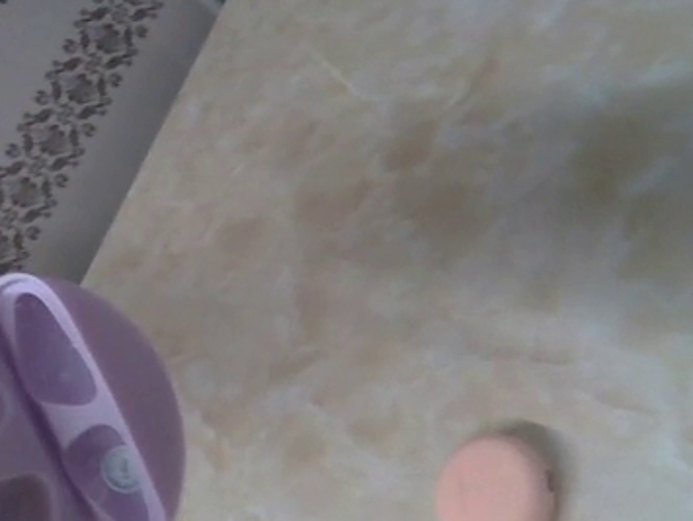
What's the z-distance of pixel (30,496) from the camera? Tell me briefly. About 10.9 cm.
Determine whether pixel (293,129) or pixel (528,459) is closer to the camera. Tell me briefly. Pixel (528,459), by the look of it.
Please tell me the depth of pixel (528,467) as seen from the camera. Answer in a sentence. I'd say 30.3 cm.
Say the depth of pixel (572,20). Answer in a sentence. That's 43.8 cm.
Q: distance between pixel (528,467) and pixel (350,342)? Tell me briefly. approx 14.5 cm
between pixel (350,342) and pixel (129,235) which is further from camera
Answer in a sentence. Pixel (129,235) is farther.
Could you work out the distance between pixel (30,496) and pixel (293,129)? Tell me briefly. Just about 48.6 cm.
